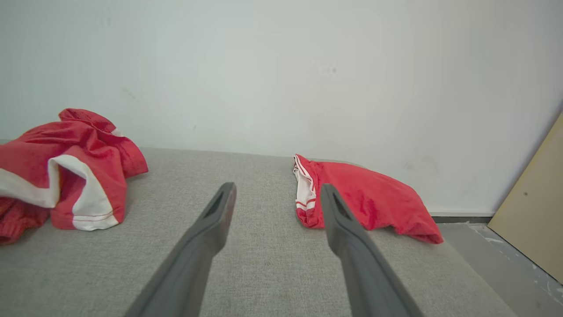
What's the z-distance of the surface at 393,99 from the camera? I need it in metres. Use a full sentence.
Relative to the camera, the surface at 393,99 sits at a depth of 0.643 metres.
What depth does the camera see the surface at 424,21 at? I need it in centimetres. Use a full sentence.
The surface at 424,21 has a depth from the camera of 56.0 centimetres.
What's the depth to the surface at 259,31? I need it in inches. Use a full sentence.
The camera is separated from the surface at 259,31 by 20.9 inches.
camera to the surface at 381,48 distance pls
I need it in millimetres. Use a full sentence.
From where the picture was taken, the surface at 381,48 is about 577 millimetres away.
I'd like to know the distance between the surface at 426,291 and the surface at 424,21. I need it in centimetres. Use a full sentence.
Between the surface at 426,291 and the surface at 424,21, the distance is 64.7 centimetres.
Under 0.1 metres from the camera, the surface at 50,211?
no
